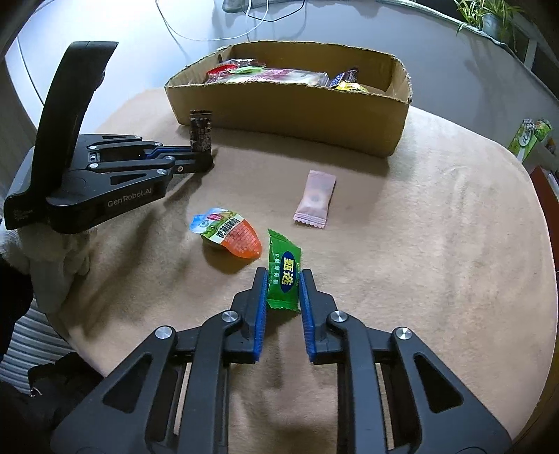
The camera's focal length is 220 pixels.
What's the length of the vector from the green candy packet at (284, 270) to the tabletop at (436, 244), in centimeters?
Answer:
11.7 cm
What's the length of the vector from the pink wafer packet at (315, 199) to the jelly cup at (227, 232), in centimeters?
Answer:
6.8 cm
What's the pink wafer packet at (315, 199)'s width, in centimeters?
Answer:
2.1 cm
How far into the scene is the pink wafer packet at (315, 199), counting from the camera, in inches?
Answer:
6.1 in
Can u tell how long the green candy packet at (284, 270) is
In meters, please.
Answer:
0.041 m
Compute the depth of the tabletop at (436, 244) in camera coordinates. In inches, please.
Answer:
5.1 in
